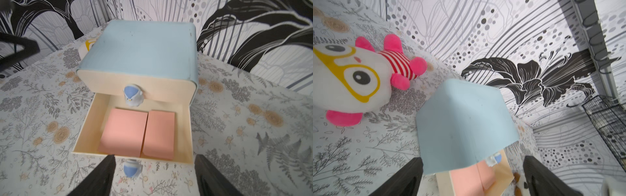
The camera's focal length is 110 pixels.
The drawer at <84, 129> is positioned to the gripper's left.
The left/right gap between the gripper fingers and the chest at <144, 49> measures 18 mm left.
According to the wrist camera, the chest at <144, 49> sits relative to the claw's center line at 75 mm up.
The forward offset of the drawer at <84, 129> from the gripper's fingertips along the approach axis is 73 mm.
